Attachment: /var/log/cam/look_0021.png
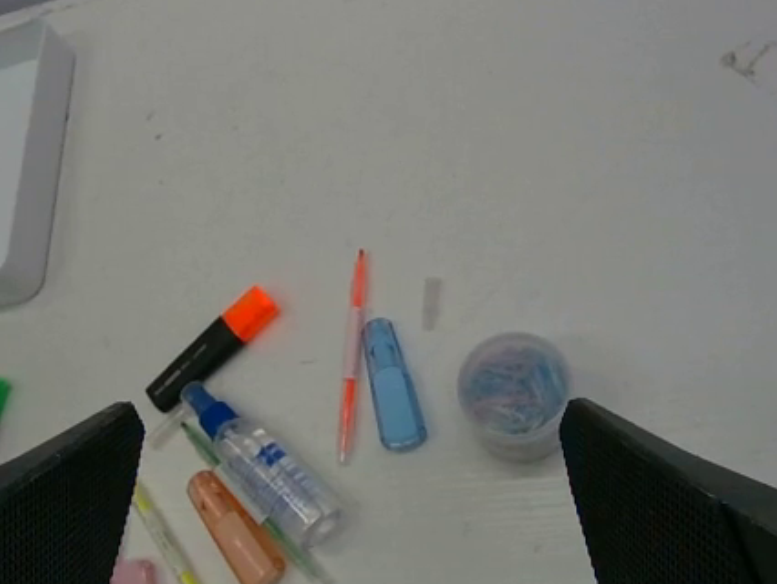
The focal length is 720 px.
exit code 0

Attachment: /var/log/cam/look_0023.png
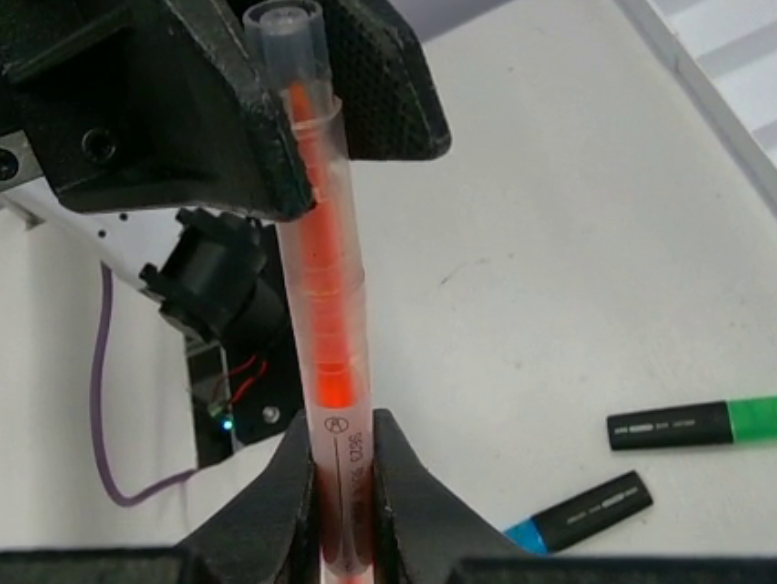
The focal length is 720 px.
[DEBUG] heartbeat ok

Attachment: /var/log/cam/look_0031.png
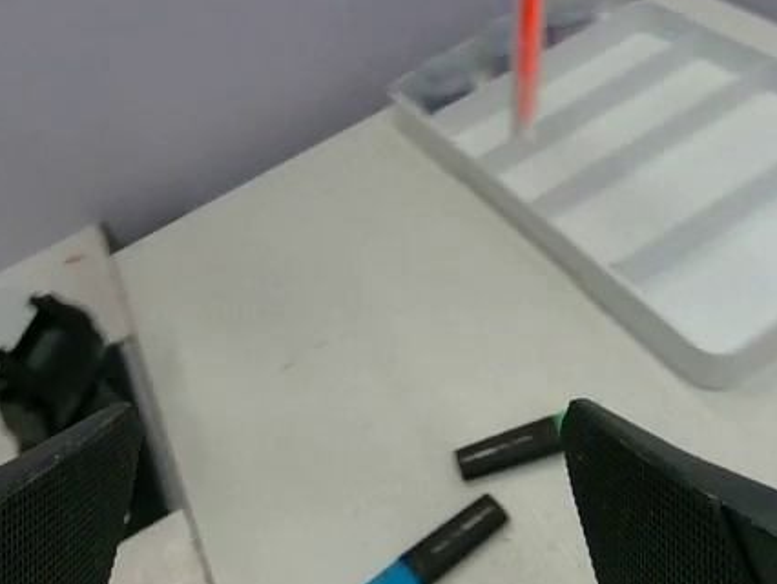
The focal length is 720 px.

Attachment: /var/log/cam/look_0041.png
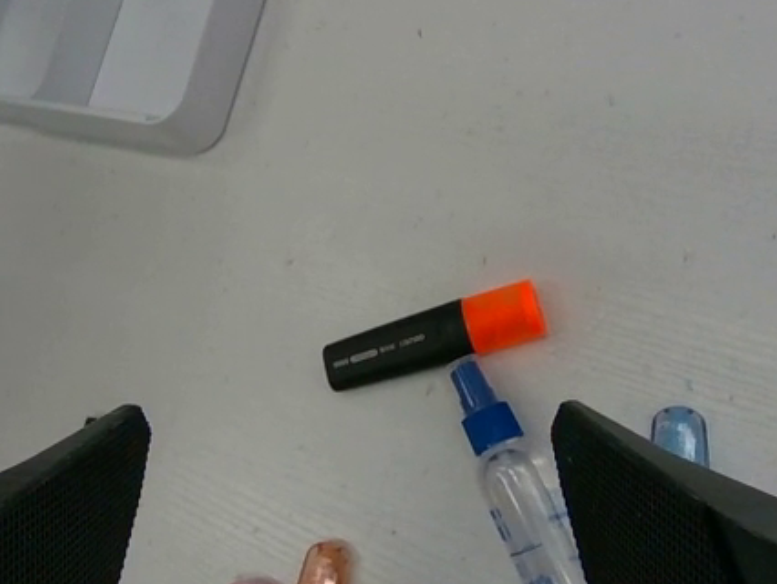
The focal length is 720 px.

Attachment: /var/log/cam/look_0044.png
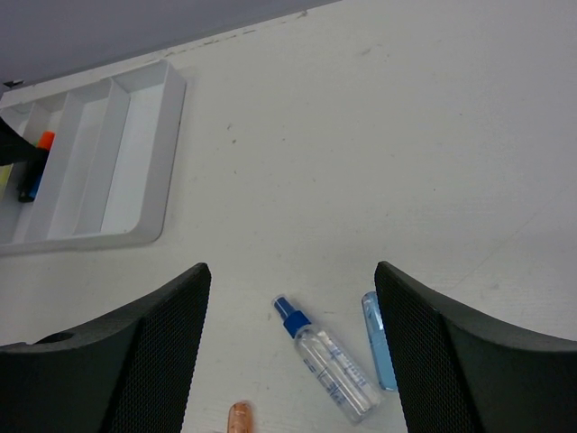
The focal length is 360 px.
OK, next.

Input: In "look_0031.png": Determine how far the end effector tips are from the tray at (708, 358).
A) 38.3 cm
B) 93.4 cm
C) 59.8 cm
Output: A
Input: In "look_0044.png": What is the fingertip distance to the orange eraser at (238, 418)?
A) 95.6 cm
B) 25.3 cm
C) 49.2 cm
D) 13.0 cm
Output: B
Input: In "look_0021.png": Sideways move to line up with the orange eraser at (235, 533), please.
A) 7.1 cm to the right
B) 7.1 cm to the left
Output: B
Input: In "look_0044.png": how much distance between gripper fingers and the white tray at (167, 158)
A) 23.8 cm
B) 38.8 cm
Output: B
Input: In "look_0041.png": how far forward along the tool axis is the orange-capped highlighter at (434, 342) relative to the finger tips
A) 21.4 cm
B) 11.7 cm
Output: B
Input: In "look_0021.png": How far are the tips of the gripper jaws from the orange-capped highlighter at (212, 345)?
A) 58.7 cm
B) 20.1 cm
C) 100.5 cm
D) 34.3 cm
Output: D
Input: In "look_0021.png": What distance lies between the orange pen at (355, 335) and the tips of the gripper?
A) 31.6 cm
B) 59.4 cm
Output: A
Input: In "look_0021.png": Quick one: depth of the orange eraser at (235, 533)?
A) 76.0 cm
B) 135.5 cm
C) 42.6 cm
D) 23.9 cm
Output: C
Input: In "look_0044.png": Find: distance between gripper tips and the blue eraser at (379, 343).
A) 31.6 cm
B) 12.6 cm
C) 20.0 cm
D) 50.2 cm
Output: C
